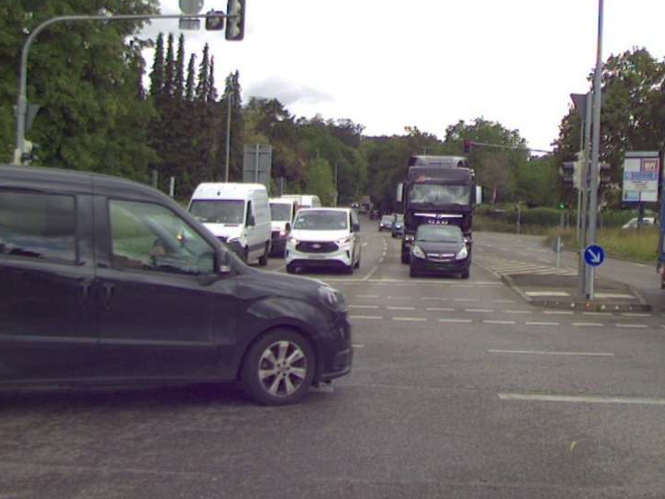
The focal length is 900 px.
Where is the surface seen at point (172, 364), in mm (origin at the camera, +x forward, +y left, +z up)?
(6934, 1236, -854)

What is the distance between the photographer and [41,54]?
45.9 metres

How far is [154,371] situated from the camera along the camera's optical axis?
690 centimetres

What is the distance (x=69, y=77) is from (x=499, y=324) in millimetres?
39019

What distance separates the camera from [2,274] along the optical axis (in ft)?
20.8

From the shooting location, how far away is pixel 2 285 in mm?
6351

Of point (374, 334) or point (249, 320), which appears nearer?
point (249, 320)

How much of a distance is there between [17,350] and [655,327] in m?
10.0

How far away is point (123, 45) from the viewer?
48394 mm

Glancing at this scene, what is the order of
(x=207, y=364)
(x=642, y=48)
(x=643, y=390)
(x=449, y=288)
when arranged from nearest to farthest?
(x=207, y=364)
(x=643, y=390)
(x=449, y=288)
(x=642, y=48)

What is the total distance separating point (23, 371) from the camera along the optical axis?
21.3 ft

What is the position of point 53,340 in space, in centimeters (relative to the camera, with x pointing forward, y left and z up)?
(653, 203, -63)

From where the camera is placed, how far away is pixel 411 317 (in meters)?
14.2

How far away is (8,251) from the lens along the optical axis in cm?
659

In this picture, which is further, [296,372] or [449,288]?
[449,288]

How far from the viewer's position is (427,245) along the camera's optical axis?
25.2 metres

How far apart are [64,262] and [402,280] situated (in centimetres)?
1685

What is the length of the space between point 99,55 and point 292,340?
44.5 meters

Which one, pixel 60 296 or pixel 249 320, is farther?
pixel 249 320

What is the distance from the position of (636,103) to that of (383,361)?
46.0 meters

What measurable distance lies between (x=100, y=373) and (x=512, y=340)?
253 inches

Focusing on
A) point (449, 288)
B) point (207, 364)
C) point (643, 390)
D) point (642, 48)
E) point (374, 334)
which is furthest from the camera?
point (642, 48)

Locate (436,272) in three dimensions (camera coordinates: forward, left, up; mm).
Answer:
(26676, -3063, -639)
